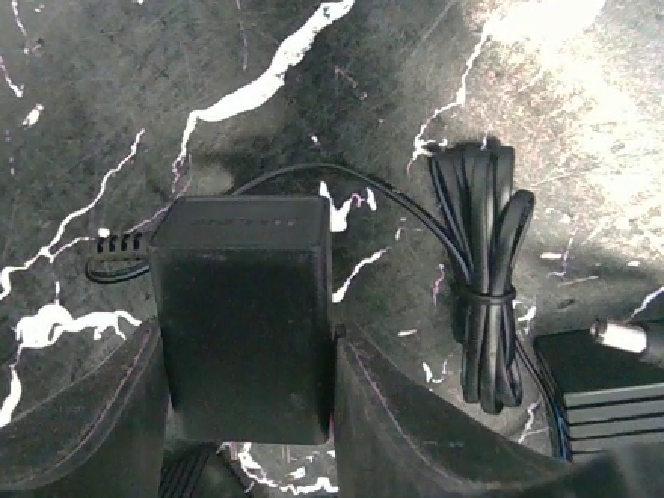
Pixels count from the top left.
Prompt: If the centre marker had to be moved to sit on the barrel plug, should the marker go left or right?
Response: right

Prompt: If the barrel plug stays put and the black adapter block at (240, 273) is nudged sideways toward it, is the black adapter block at (240, 273) nudged right or left?
Response: right

